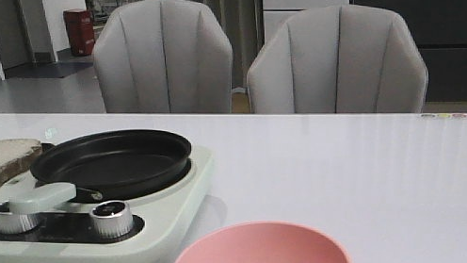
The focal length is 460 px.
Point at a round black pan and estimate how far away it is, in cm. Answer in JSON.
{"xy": [122, 165], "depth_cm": 53.6}
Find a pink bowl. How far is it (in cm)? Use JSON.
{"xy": [249, 253], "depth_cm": 39.1}
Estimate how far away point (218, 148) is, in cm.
74.0
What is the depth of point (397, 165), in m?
0.66
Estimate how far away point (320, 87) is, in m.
1.32
